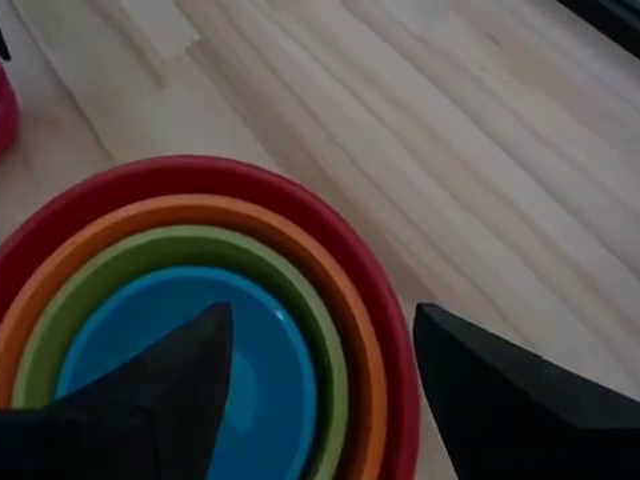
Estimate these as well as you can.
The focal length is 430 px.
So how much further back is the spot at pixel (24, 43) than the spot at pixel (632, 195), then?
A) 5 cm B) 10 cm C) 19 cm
B
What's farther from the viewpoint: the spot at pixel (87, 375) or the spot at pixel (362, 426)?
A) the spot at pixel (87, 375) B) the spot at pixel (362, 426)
A
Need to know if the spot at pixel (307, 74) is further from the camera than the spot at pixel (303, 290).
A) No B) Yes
B
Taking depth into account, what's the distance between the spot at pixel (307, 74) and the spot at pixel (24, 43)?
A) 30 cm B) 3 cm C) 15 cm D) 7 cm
A
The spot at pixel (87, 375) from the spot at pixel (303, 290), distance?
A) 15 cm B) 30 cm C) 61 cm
A
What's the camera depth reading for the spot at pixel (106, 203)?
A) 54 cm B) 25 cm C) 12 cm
B
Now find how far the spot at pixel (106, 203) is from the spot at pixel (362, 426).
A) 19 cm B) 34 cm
A
